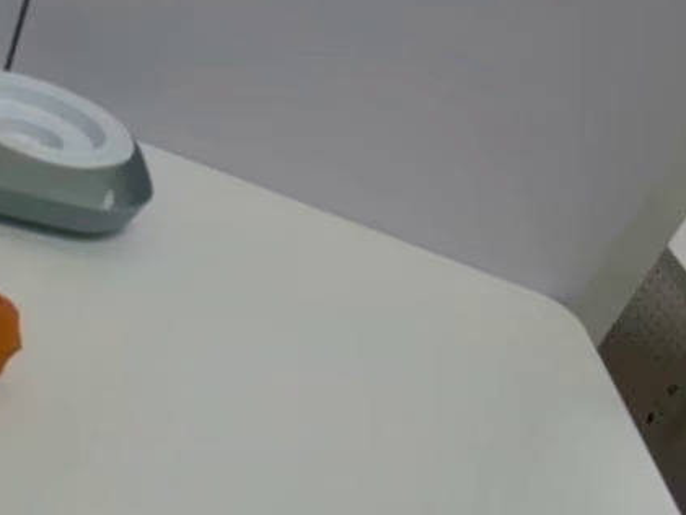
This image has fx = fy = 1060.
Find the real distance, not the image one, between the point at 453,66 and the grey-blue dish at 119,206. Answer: 24 centimetres.
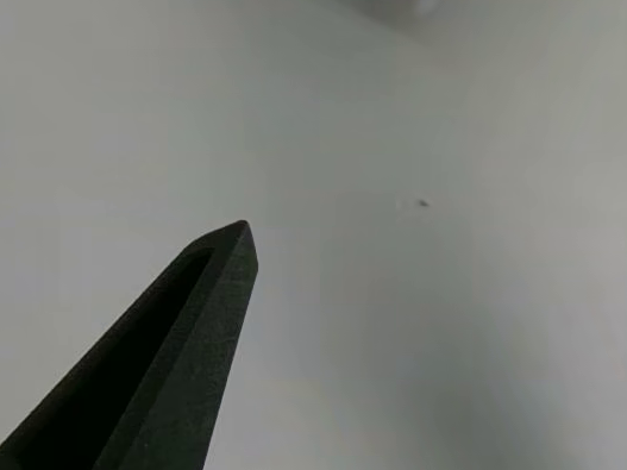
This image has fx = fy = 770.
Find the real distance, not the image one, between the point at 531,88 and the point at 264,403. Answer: 17 centimetres.
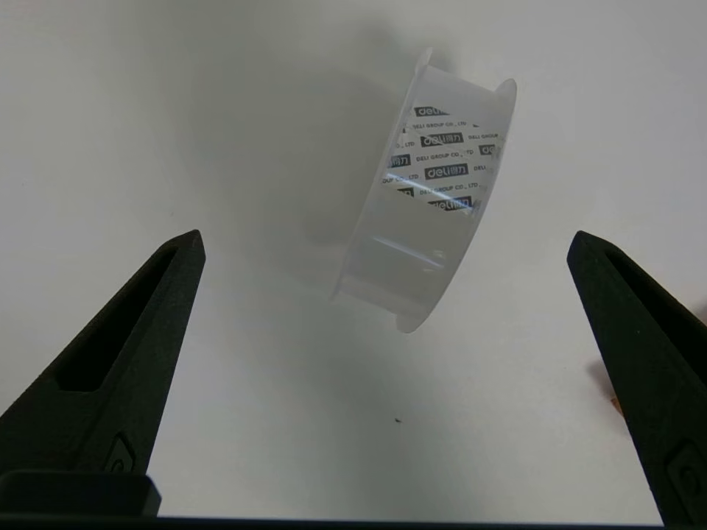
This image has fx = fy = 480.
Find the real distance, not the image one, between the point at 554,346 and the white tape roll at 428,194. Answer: 15 centimetres.
